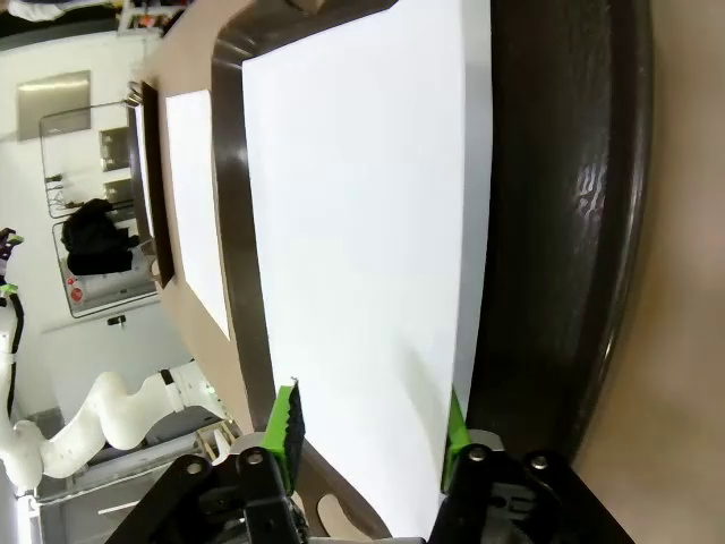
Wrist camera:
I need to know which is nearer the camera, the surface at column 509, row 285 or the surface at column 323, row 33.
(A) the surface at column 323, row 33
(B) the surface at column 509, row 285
(B)
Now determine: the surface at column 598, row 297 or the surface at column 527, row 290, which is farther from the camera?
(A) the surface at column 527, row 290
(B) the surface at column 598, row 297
(A)
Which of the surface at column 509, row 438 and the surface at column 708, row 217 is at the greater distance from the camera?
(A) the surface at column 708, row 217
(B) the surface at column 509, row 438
(B)
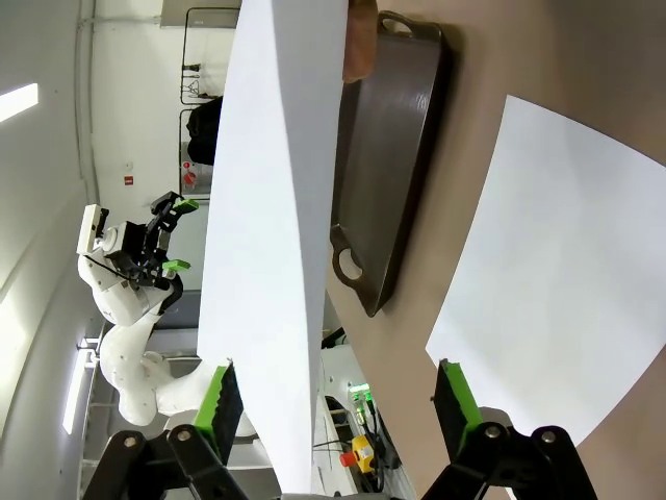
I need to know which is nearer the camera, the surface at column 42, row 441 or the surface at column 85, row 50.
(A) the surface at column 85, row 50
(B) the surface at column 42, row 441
(B)
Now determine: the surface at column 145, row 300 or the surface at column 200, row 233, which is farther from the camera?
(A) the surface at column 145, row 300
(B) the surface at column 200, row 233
(B)
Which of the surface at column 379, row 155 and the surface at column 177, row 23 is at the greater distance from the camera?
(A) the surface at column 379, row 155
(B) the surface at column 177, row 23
(B)
